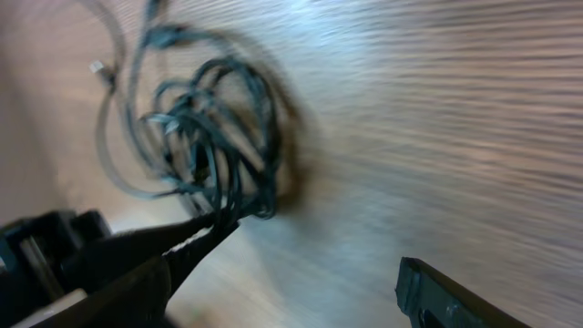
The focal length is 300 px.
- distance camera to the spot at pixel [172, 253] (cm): 16
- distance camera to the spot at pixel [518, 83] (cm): 9
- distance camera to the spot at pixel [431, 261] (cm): 13
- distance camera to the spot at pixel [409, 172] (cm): 12
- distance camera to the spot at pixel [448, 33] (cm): 10
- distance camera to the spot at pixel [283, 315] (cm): 24
